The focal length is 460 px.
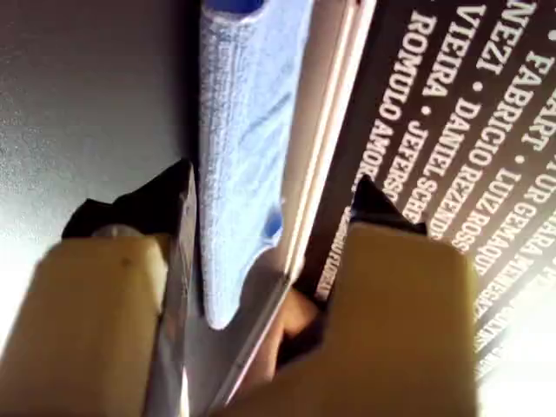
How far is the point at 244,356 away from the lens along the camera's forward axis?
0.782 m
